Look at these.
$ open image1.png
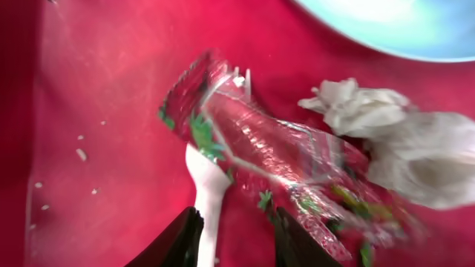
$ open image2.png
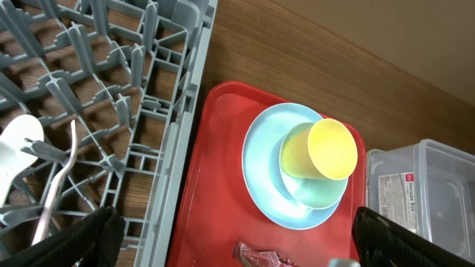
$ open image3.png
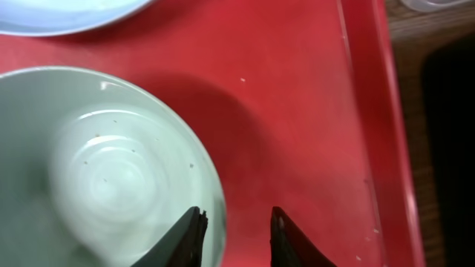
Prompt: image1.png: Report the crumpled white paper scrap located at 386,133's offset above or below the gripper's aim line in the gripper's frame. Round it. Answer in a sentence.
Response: In tool coordinates, the vertical delta from the gripper's pointing axis to the crumpled white paper scrap located at 386,133 is 3 cm up.

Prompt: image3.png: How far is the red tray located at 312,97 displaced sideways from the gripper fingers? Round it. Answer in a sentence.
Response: Measured sideways from the fingers, the position of the red tray located at 312,97 is 4 cm right.

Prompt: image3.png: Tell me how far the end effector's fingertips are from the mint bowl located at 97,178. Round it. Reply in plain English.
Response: Distance from the fingertips to the mint bowl located at 97,178: 9 cm.

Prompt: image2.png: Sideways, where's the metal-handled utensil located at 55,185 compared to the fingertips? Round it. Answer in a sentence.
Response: Compared with the fingertips, the metal-handled utensil located at 55,185 sits off to the side by 17 cm left.

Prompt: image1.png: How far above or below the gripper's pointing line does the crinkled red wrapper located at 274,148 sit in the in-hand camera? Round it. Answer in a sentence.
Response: To bring the jaws onto the crinkled red wrapper located at 274,148 vertically in the wrist view, the gripper should travel 2 cm up.

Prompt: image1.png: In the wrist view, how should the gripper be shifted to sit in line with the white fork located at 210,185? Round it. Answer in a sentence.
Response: The planar move that aligns the end effector with the white fork located at 210,185 is 1 cm left and 0 cm up.

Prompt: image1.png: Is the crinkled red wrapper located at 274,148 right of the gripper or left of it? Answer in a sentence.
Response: The crinkled red wrapper located at 274,148 lies to the gripper's right.

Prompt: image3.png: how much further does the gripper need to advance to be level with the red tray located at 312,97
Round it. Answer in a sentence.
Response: The remaining forward travel before the fingers are even with the red tray located at 312,97 is 6 cm.

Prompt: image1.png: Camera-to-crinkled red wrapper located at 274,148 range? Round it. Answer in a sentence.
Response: The depth at the crinkled red wrapper located at 274,148 is 10 cm.

